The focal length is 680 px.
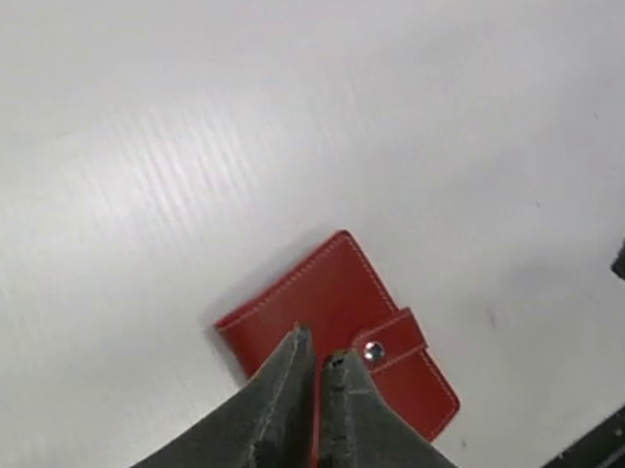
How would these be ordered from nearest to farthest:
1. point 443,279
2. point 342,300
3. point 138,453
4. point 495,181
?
point 138,453 → point 342,300 → point 443,279 → point 495,181

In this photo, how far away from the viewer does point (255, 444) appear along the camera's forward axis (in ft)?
0.299

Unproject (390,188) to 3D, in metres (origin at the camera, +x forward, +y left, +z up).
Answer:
(0.335, -0.039, 0.022)

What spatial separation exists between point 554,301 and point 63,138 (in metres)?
0.268

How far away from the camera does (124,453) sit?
25.8 cm

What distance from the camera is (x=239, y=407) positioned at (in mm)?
104

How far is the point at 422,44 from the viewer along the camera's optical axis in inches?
14.13

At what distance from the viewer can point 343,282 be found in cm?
29.5

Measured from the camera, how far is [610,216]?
0.411 m

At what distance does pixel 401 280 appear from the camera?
1.083 feet

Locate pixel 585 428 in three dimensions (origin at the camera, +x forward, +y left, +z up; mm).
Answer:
(377, -157, -112)

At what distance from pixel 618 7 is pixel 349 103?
23.2cm

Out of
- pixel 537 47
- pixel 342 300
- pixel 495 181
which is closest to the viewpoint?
pixel 342 300

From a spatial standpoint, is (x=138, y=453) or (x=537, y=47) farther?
(x=537, y=47)

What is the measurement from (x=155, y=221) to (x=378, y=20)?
15.7cm

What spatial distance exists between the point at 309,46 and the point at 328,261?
0.346 feet

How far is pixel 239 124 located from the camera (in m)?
0.302

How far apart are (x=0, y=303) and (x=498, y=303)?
238 millimetres

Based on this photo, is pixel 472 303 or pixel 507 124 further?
pixel 507 124

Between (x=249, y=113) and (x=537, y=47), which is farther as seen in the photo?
(x=537, y=47)

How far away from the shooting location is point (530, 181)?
382 mm

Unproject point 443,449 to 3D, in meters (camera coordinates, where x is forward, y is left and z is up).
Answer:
(0.327, -0.065, -0.107)

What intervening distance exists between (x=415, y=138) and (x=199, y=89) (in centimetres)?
11.3
